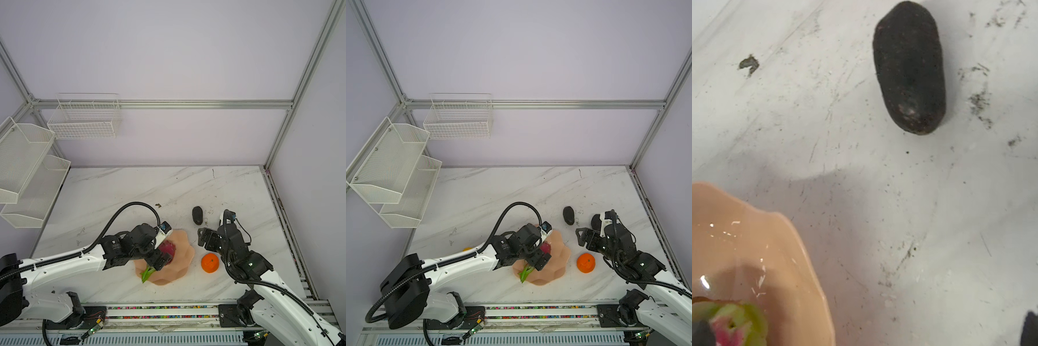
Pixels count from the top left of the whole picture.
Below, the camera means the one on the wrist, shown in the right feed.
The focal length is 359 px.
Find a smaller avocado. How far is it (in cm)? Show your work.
Location: (908, 65)
Edge pixels: (900, 2), (919, 135)
Apparent size = √((919 − 900)² + (135 − 2)²) = 134 px
Physical size ≈ 8.9 cm
Depth = focal length × physical size ÷ apparent size = 359 × 8.9 ÷ 134 = 23.8 cm
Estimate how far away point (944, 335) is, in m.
0.215
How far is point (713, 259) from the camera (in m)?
0.288
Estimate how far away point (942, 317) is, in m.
0.219
